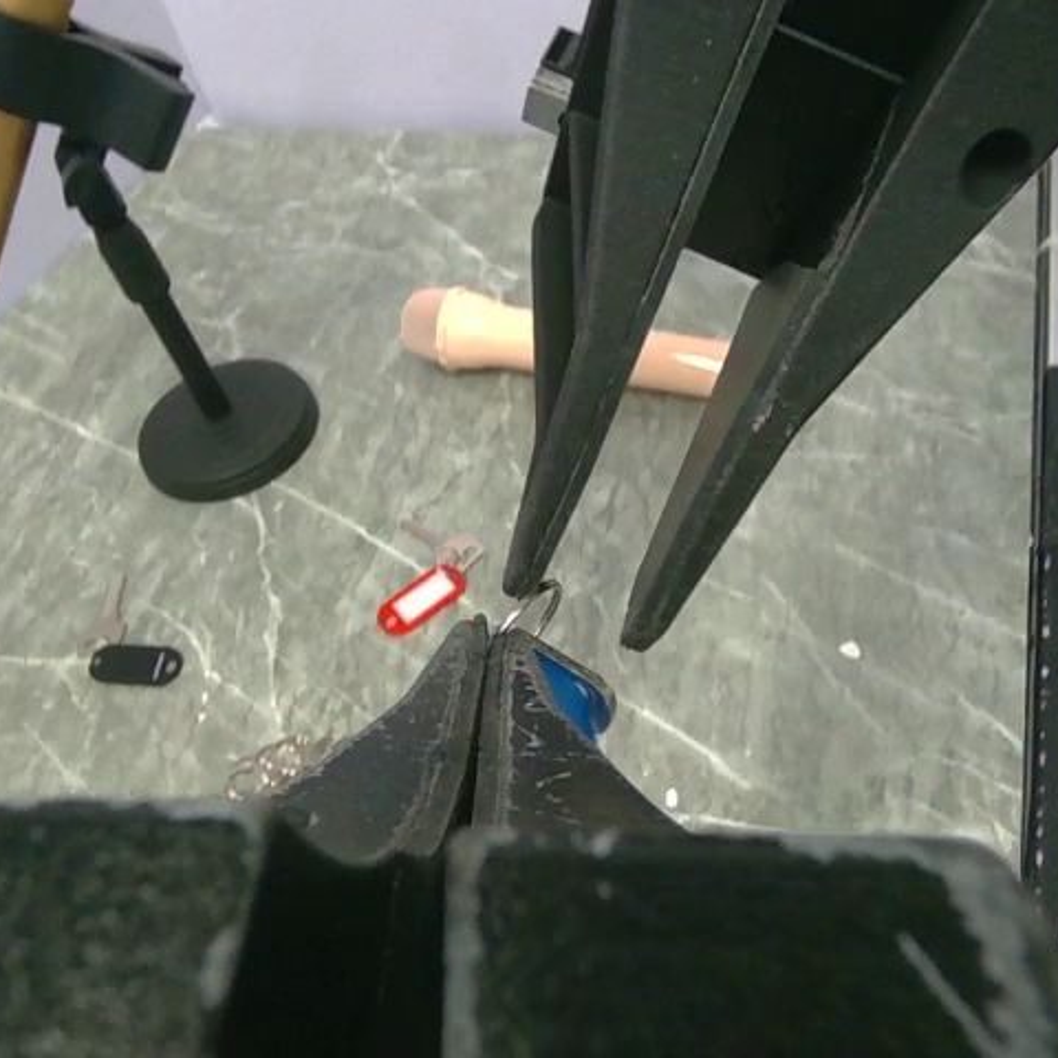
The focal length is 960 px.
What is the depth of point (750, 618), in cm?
44.5
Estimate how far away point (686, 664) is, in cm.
43.4
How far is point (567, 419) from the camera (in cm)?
13.3
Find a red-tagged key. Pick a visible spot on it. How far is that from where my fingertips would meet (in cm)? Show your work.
Where the fingertips would meet: pixel (494, 647), depth ≈ 14.9 cm
Red-tagged key: pixel (415, 605), depth ≈ 47.6 cm
Forward = object depth - fingertip depth = 47.6 - 14.9 = 32.7 cm
Right of the fingertips ≈ -5.3 cm
Down from the fingertips ≈ 1.8 cm
Distance = sqrt(forward^2 + right^2 + down^2) = sqrt(32.7^2 + (-5.3)^2 + 1.8^2) = 33.2 cm
